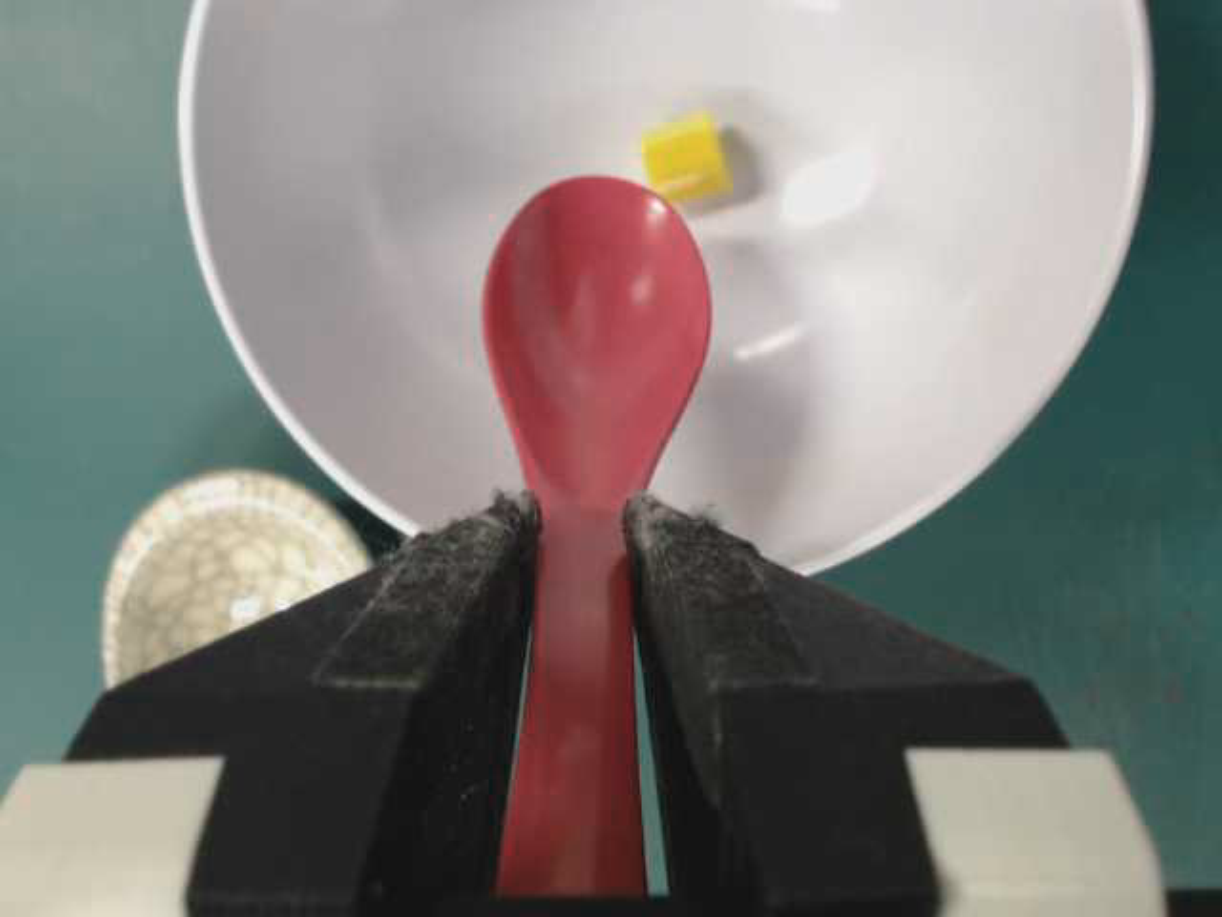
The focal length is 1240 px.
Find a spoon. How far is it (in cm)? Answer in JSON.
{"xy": [598, 325], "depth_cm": 18.7}
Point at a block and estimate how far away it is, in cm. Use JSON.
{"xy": [686, 153], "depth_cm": 23.3}
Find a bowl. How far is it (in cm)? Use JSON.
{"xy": [955, 289], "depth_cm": 21.7}
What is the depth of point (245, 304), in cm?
21.2
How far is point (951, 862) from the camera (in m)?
0.07
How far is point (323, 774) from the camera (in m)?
0.08
